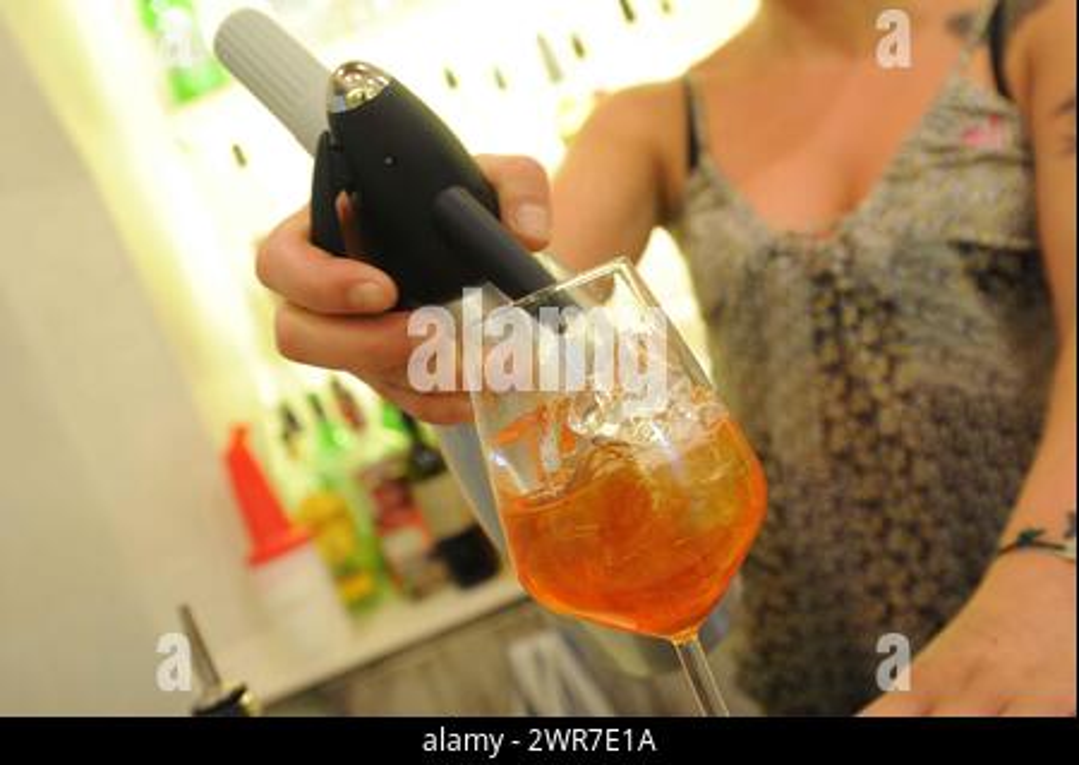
Judging from the image, the red bottle cap is about 130 mm long.
Of the red bottle cap and the soda dispenser gun seen at (406, 226), nearest the camera position is the soda dispenser gun.
The length of the soda dispenser gun seen at (406, 226) is about 302 mm.
